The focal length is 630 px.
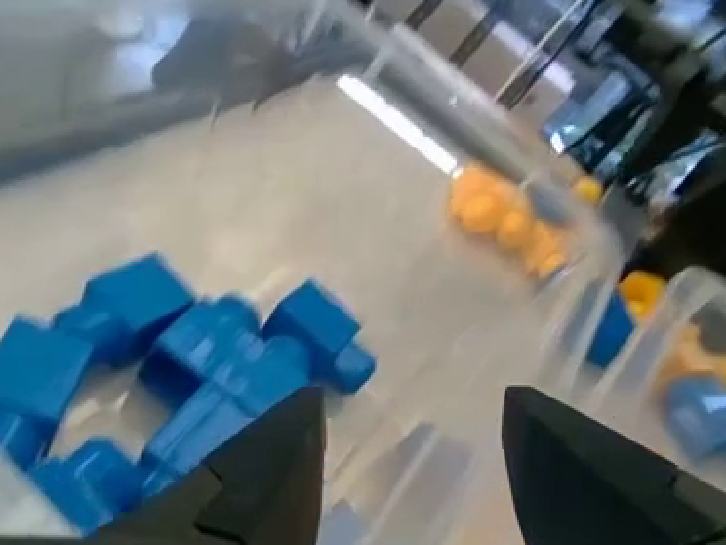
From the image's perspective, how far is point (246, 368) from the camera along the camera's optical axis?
0.901 ft

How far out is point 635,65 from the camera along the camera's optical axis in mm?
905

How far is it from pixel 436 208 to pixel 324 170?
102mm

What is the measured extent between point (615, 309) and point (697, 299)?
218 millimetres

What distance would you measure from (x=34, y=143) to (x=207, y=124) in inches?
5.07

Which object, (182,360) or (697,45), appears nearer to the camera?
(182,360)

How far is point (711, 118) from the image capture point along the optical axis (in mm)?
440

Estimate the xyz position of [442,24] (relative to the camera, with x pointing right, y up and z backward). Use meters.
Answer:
(0.381, 1.206, -3.163)

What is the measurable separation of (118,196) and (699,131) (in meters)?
0.387

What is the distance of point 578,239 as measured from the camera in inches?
11.18

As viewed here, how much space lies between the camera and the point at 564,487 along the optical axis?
7.9 cm

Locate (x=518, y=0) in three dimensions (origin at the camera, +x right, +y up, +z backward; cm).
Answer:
(74.4, 130.6, -314.3)

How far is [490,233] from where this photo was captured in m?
0.535

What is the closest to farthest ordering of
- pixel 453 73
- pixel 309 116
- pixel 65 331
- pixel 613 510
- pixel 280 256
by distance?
pixel 613 510 → pixel 65 331 → pixel 280 256 → pixel 309 116 → pixel 453 73

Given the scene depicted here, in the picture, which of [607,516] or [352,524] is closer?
[607,516]

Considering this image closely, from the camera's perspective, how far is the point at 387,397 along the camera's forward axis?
1.156 ft

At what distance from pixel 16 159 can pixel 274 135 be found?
19.3cm

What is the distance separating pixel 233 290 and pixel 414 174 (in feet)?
0.800

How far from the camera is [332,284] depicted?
0.395 m

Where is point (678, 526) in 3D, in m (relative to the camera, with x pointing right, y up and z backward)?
(0.030, -0.024, -0.060)

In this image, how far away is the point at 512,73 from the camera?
310.9cm

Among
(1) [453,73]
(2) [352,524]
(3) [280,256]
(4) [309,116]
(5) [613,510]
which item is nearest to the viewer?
(5) [613,510]
